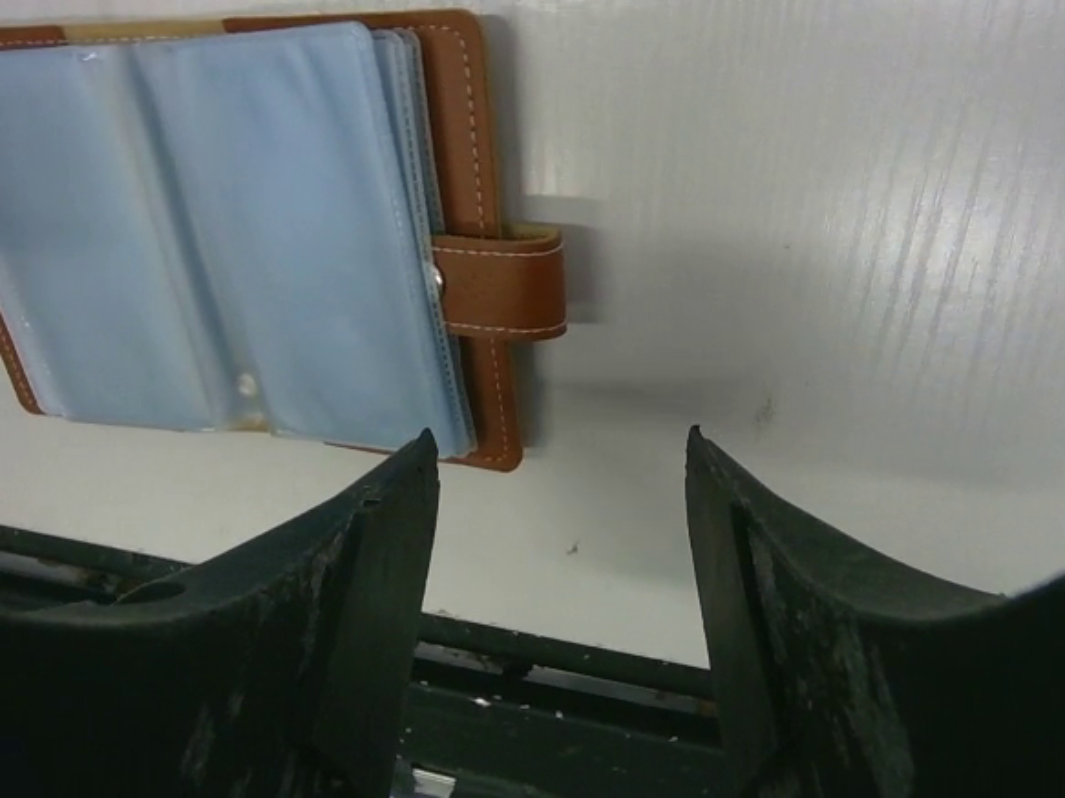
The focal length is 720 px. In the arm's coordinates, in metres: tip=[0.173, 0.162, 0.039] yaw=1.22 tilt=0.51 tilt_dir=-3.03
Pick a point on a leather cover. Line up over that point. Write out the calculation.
Leather cover: at (501, 276)
Going straight down, the gripper lands at: (593, 396)
Gap right in the image ≈ -0.015 m
Gap up in the image ≈ 0.035 m
Image right, in the arm's axes = (cos(yaw), sin(yaw)) = (cos(1.22), sin(1.22)) = (0.344, 0.939)
Image up, in the arm's axes = (-sin(yaw), cos(yaw)) = (-0.939, 0.344)
Move = gap right × image right + gap up × image up = -0.015 × (0.344, 0.939) + 0.035 × (-0.939, 0.344) = (-0.038, -0.002) m
Goal = tip + move = (0.173, 0.162) + (-0.038, -0.002) = (0.135, 0.160) m
Length of the move = √((-0.038)² + (-0.002)²) = 0.038 m
Lined up before the move (within 0.02 m)? 0.038 ≥ 0.02, so no
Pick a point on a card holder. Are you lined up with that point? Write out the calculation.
Card holder: at (225, 199)
Going straight down, the gripper lands at: (593, 396)
Gap right in the image ≈ -0.080 m
Gap up in the image ≈ 0.048 m
Image right, in the arm's axes = (cos(yaw), sin(yaw)) = (cos(1.22), sin(1.22)) = (0.344, 0.939)
Image up, in the arm's axes = (-sin(yaw), cos(yaw)) = (-0.939, 0.344)
Move = gap right × image right + gap up × image up = -0.080 × (0.344, 0.939) + 0.048 × (-0.939, 0.344) = (-0.073, -0.059) m
Goal = tip + move = (0.173, 0.162) + (-0.073, -0.059) = (0.100, 0.103) m
Length of the move = √((-0.073)² + (-0.059)²) = 0.094 m
Lined up (within 0.02 m)? 0.094 ≥ 0.02, so no
